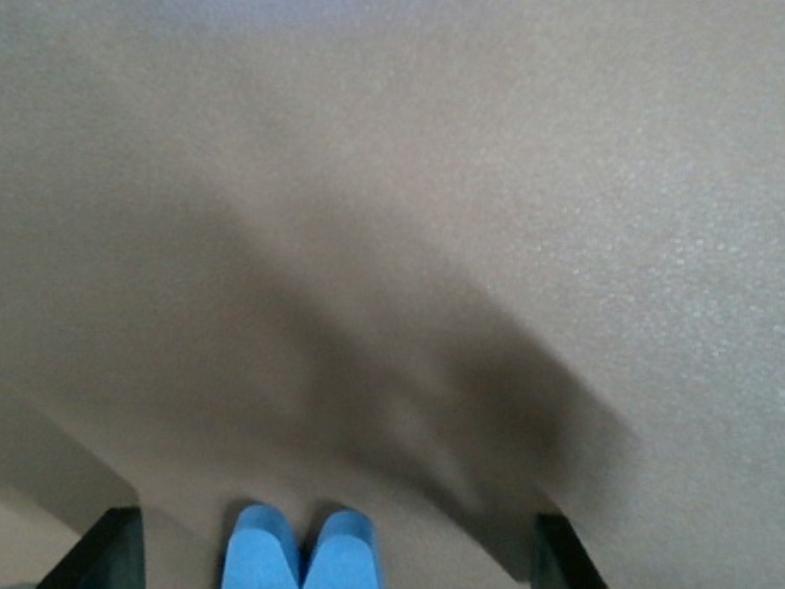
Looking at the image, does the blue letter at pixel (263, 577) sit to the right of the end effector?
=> No
